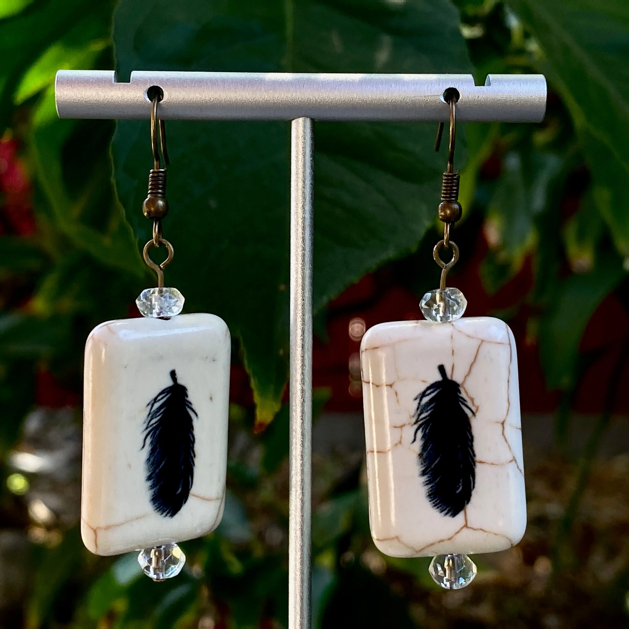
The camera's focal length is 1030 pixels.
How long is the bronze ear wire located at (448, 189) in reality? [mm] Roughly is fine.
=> close to 25 millimeters
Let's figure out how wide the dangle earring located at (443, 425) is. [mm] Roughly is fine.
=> Maybe 19 millimeters.
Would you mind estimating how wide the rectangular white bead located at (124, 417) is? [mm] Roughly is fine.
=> That'd be about 18 millimeters.
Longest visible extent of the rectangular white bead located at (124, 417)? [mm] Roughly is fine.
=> Probably 29 millimeters.
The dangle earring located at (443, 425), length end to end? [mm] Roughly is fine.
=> close to 63 millimeters
